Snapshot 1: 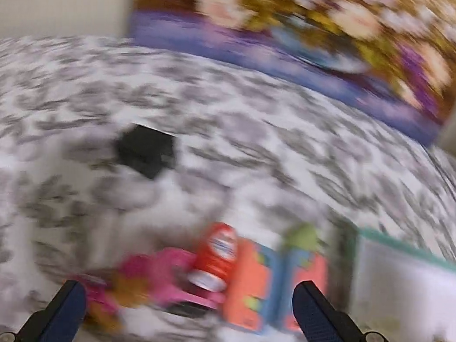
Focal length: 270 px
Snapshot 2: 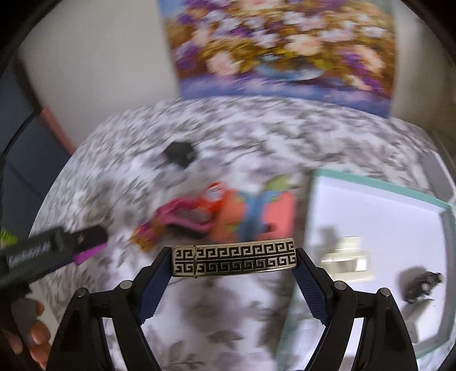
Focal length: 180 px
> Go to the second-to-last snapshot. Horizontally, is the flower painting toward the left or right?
Right.
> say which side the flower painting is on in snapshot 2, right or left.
Right.
